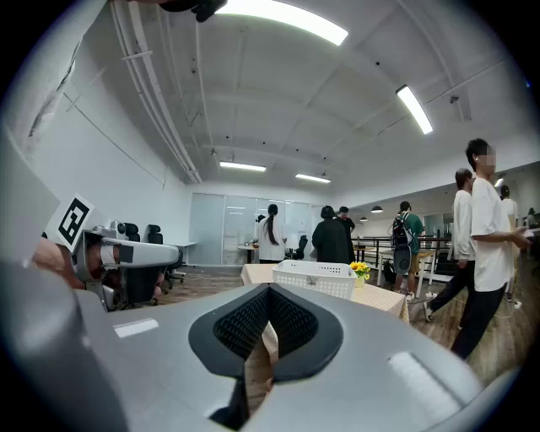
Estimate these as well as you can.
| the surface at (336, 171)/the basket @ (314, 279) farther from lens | The surface at (336, 171). |
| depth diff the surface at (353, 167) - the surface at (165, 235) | 1.58 m. |
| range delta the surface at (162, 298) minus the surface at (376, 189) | -1.85 m. |
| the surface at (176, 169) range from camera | 2.85 m. |
